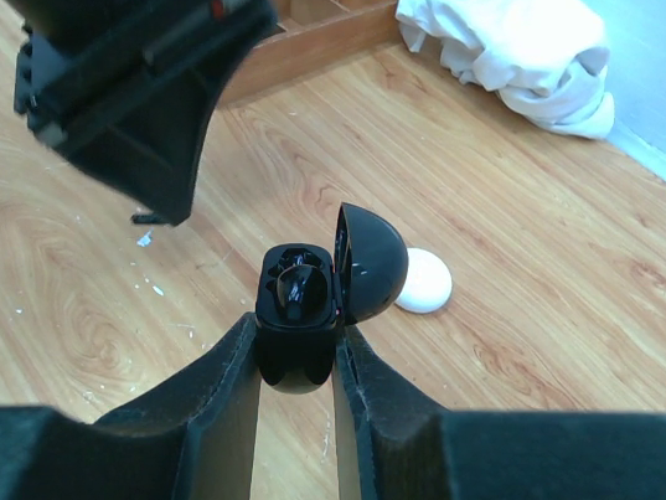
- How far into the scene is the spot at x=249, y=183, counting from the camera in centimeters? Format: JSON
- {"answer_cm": 38.0}
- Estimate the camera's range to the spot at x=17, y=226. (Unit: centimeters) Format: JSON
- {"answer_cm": 30.8}
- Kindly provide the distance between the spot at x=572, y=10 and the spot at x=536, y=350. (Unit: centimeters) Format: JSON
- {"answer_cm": 32.4}
